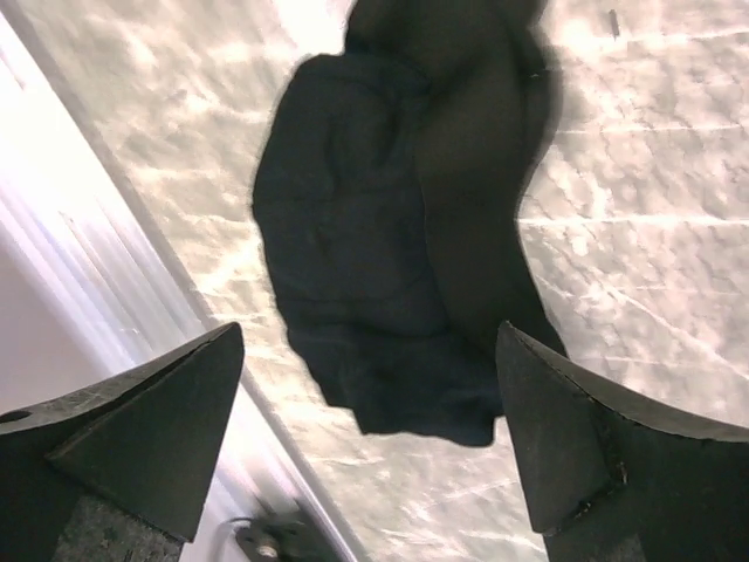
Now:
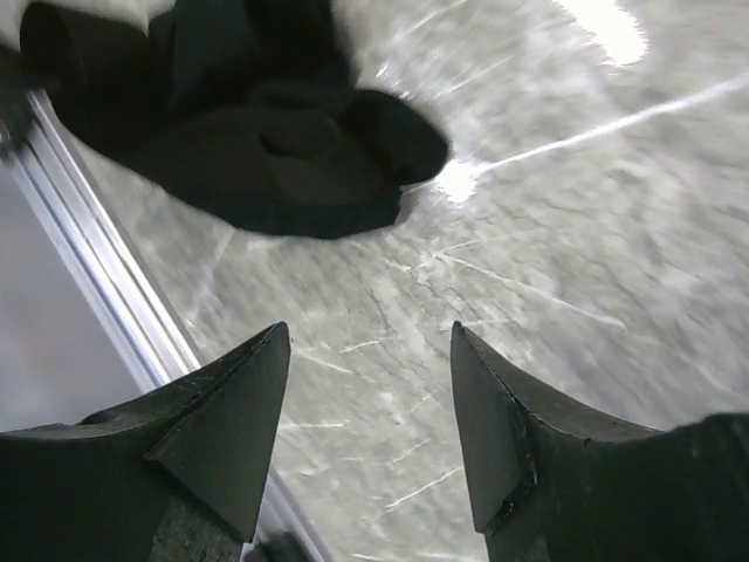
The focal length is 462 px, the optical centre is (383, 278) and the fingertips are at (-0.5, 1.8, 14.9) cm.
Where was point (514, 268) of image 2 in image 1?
[687, 320]
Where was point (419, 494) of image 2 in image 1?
[488, 490]
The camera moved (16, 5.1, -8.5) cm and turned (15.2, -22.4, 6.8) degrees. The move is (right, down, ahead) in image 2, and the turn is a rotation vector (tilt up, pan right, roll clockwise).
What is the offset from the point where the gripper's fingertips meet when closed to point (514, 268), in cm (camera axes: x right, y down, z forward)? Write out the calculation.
Match in image 1: (687, 320)
Lens distortion: small
Corrected for the turn = (687, 320) rotated by (-15.2, 22.4, -6.8) degrees = (1119, 433)
Shift in x = 1119 - 514 = 605 px
Pixels from centre = 1119 - 383 = 736 px
Depth = (focal length * move right - pixels from centre * move ahead) / shift = (462 * 16 - 736 * (-8.5)) / 605 = (7392 - (-6256)) / 605 = 13648 / 605 = 22.6 cm
Right of the camera = (x - centre x) * depth / focal length = (514 - 383) * 22.6 / 462 = 6.4 cm
Down from the camera = (y - centre y) * depth / focal length = (268 - 278) * 22.6 / 462 = -0.5 cm
Offset = (right, down, depth) - fingertips = (6.4, -0.5, 22.6) - (-0.5, 1.8, 14.9) = (6.9, -2.3, 7.7) cm
Would closing now pinch that exact spot? no
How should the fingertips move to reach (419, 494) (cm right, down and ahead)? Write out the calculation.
Match in image 1: (488, 490)
Lens distortion: small
Corrected for the turn = (488, 490) rotated by (-15.2, 22.4, -6.8) degrees = (809, 708)
Shift in x = 809 - 419 = 390 px
Pixels from centre = 809 - 383 = 426 px
Depth = (focal length * move right - pixels from centre * move ahead) / shift = (462 * 16 - 426 * (-8.5)) / 390 = (7392 - (-3621)) / 390 = 11013 / 390 = 28.2 cm
Right of the camera = (x - centre x) * depth / focal length = (419 - 383) * 28.2 / 462 = 2.2 cm
Down from the camera = (y - centre y) * depth / focal length = (494 - 278) * 28.2 / 462 = 13.2 cm
Offset = (right, down, depth) - fingertips = (2.2, 13.2, 28.2) - (-0.5, 1.8, 14.9) = (2.7, 11.4, 13.3) cm
Would closing now pinch that exact spot? no
